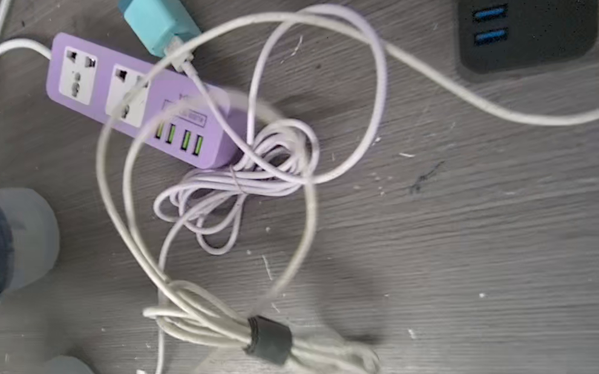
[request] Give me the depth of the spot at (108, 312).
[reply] around 13.2 inches
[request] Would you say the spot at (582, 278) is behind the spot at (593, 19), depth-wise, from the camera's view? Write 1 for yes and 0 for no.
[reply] 1
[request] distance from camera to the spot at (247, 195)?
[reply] around 11.0 inches
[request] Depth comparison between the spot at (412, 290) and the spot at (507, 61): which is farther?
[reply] the spot at (412, 290)
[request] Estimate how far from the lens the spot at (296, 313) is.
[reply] around 11.0 inches
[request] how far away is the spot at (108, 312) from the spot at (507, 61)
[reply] around 13.0 inches
